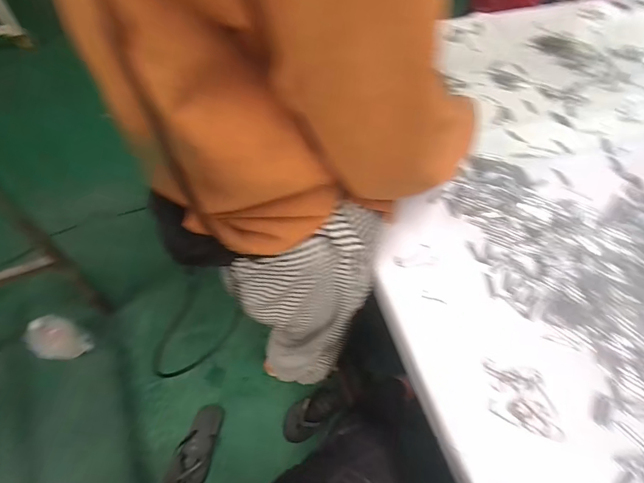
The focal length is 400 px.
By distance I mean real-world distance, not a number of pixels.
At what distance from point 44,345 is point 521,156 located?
129.5 cm

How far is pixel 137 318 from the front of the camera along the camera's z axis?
1352mm

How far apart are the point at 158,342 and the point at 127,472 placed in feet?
1.20

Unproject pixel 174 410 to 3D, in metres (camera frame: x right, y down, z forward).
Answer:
(-0.440, 0.506, 1.220)

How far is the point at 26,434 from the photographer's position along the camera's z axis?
115.0cm

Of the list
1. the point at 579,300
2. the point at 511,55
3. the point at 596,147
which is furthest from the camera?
the point at 511,55

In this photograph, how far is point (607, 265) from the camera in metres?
0.56

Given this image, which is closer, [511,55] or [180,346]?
[511,55]

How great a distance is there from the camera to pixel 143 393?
1244mm

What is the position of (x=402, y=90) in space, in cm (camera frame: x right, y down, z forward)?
(5.0, -9.3, 24.9)

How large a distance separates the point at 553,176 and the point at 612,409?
1.196 ft

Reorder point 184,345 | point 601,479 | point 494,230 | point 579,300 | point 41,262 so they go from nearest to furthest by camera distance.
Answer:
1. point 601,479
2. point 579,300
3. point 494,230
4. point 41,262
5. point 184,345

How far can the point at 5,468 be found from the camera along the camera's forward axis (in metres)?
1.09

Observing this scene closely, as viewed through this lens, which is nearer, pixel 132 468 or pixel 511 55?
pixel 511 55

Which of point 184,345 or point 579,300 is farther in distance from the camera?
point 184,345

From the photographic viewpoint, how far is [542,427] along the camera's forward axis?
44.2cm

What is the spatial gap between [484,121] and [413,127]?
53.0 cm

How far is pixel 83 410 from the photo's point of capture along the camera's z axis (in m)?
1.21

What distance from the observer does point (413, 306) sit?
0.52 meters

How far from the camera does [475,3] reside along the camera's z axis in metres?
1.27

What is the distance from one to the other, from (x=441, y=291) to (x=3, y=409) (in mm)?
1316

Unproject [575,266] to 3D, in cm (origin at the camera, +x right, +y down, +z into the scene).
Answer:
(36.0, 3.5, 56.4)

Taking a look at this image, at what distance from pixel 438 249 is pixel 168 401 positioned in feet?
3.36
